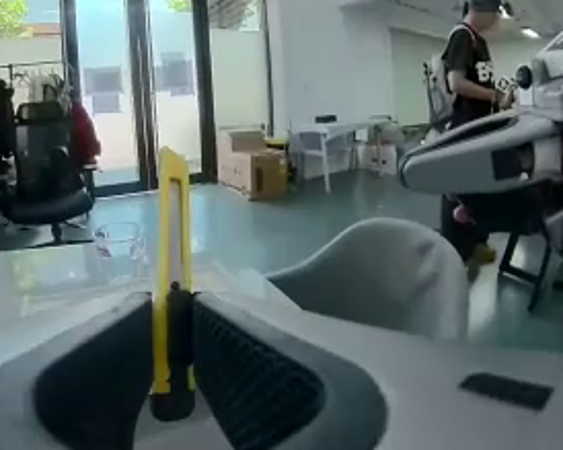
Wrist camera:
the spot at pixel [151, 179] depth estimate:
330 cm.
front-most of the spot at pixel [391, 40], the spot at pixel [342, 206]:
The spot at pixel [342, 206].
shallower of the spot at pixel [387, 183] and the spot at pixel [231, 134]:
The spot at pixel [231, 134].
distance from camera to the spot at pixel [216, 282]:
38 cm.
